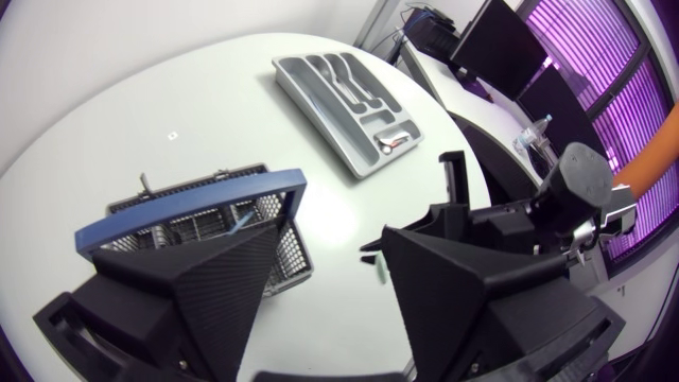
How far does point (x=484, y=158) lie from the point of view of this shot? Answer in centimetres. Just the number.
=> 199
Need depth of point (x=289, y=90) from the camera. Answer in centimetres. Just the number.
=> 54
Does point (x=289, y=333) appear closer to the camera than point (x=401, y=278) in this picture? Return a boolean.
=> False
